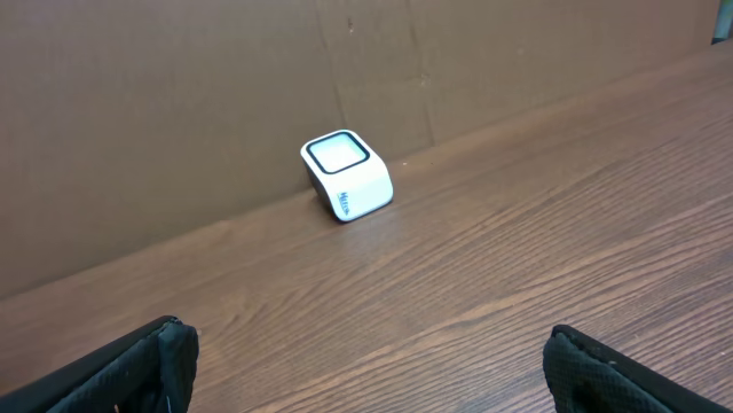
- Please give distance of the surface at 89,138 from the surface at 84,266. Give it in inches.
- approximately 8.4 inches
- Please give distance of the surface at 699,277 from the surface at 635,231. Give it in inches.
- approximately 2.8 inches
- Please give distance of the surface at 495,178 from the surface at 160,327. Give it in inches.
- approximately 19.3 inches
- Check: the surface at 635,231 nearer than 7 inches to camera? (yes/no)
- no
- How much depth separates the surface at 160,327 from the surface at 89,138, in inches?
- approximately 17.1 inches
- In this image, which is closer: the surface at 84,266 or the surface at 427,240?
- the surface at 427,240
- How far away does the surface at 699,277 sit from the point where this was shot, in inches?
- approximately 11.6 inches
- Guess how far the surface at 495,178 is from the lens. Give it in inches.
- approximately 20.3 inches
